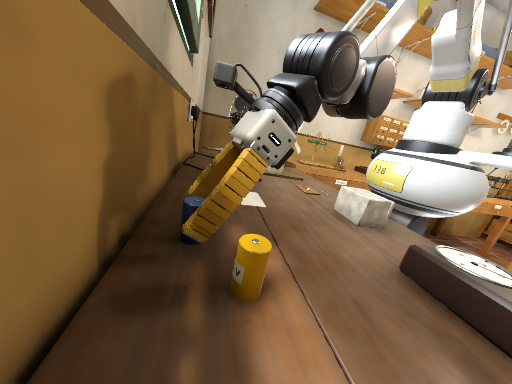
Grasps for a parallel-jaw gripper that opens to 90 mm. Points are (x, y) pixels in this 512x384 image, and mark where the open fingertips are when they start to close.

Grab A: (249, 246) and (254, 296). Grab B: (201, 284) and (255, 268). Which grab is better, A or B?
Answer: A

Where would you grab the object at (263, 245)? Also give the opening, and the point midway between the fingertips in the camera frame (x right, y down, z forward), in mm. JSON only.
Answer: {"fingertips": [[224, 260], [276, 273]], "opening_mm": 54, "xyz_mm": [-6, 76, 193]}

